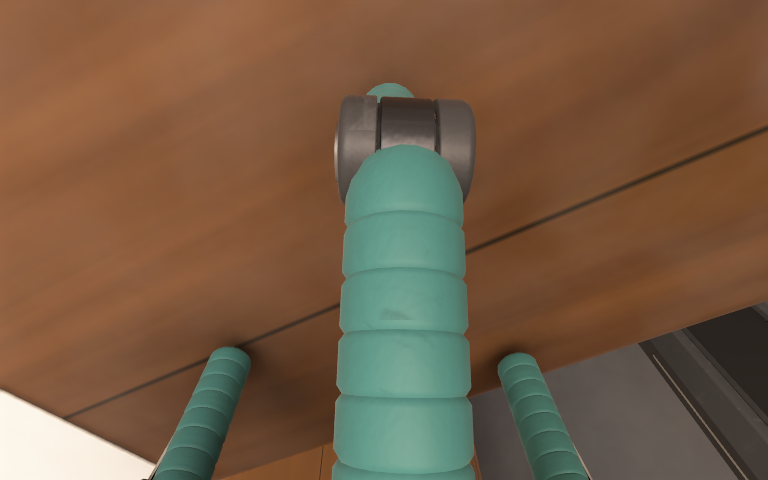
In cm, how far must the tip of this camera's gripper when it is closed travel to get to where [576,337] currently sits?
7.5

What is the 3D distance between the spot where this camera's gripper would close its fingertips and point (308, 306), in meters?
0.025

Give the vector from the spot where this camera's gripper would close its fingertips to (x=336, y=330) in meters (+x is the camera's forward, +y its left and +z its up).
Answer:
(0.013, 0.015, -0.014)

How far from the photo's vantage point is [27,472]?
182 mm

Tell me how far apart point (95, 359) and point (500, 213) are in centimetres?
15.1

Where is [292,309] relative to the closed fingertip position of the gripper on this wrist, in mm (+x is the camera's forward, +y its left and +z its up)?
(8, 29, -6)

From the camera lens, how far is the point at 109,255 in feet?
0.408

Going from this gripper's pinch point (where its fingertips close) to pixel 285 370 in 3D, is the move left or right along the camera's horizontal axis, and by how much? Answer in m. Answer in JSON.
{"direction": "left", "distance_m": 0.035}

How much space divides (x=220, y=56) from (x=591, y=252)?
0.387 ft

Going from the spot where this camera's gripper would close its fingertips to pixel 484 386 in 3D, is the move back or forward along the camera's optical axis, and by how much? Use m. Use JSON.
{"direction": "forward", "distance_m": 0.031}

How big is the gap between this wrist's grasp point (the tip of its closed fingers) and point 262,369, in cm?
5.8

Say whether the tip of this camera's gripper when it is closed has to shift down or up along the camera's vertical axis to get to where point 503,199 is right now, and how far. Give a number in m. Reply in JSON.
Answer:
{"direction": "up", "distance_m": 0.029}

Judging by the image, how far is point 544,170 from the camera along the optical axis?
113 mm

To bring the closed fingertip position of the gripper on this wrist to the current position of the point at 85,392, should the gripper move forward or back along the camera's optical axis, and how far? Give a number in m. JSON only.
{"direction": "forward", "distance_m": 0.027}

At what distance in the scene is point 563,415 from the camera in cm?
89.8

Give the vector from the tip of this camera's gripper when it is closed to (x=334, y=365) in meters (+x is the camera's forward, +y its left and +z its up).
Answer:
(0.023, 0.017, -0.029)

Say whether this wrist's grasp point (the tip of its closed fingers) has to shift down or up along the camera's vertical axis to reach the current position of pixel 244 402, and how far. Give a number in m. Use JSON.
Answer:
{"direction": "down", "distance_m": 0.047}

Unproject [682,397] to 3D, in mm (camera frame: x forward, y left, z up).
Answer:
(520, -380, -201)

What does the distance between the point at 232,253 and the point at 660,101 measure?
0.125 metres

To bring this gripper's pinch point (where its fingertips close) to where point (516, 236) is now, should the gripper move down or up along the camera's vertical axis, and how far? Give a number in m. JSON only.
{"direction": "up", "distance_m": 0.019}
